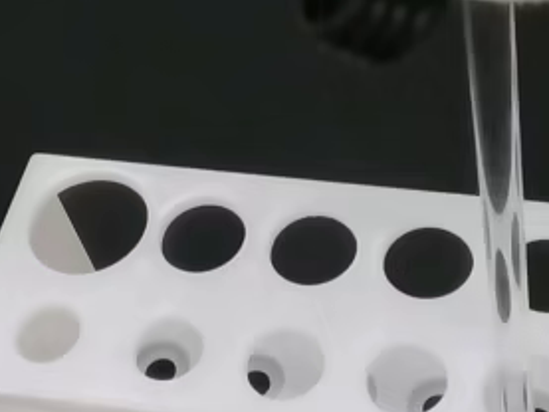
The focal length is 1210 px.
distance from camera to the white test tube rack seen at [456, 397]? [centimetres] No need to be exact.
Depth: 27 centimetres.

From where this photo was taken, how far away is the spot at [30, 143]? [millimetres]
The depth is 450 millimetres.

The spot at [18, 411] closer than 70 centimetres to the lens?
yes

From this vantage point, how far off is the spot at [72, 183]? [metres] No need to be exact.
0.32 metres, roughly.

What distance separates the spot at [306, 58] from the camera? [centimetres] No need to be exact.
I'd estimate 46 centimetres.

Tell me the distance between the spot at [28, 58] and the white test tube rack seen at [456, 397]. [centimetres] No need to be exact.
Estimated: 26 centimetres.

